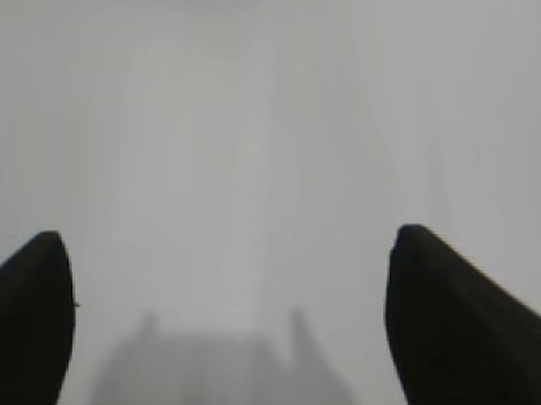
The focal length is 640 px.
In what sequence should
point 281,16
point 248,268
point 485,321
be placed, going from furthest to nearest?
point 281,16, point 248,268, point 485,321

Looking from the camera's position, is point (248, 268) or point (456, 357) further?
point (248, 268)

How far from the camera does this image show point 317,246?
12.38 inches

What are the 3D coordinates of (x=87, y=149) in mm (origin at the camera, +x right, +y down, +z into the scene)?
(-98, -28, 340)

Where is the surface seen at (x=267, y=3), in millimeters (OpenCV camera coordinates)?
(-1, -125, 398)

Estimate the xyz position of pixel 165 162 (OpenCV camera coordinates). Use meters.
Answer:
(-0.055, -0.021, 0.337)

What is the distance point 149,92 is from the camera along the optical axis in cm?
36.0

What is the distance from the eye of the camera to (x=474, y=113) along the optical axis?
354mm

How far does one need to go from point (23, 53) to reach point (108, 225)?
133mm

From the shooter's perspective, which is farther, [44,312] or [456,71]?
[456,71]

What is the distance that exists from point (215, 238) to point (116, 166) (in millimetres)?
68

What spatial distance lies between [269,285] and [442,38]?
0.186 metres

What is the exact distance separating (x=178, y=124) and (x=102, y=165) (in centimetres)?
4.7

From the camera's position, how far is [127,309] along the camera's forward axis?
29.8 centimetres

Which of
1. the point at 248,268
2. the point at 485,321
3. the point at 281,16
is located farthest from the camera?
the point at 281,16

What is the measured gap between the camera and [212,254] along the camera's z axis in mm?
312

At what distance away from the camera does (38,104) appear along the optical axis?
13.98 inches

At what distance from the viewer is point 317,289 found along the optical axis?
0.997 ft

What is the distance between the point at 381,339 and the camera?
29.3 centimetres

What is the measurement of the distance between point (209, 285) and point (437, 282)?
0.214 metres

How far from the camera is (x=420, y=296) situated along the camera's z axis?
10.4 centimetres

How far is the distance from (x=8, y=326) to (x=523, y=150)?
305 millimetres

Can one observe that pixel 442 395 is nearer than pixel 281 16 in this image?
Yes
